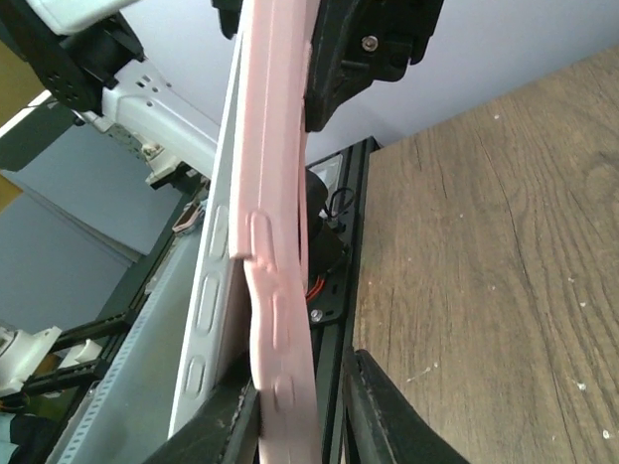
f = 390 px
How far off is the surface at [86, 186] from the surface at [365, 285]? (Unit: cm) Leave out the unit. Answer: 337.2
Give me the direct distance from the surface at [209, 172] to the surface at [104, 158]. (Unit: cm) Leave out the unit. Answer: 336.5
The surface at [86, 186] is further than the surface at [209, 172] by how much? (Unit: cm) Leave out the unit. Answer: 277.7
Find the distance between the surface at [335, 433] and the surface at [469, 22]. (Unit: cm) Leave out the unit. Answer: 58.4
Between the surface at [469, 22] and the surface at [365, 285], which is at greater depth? Answer: surface at [469, 22]
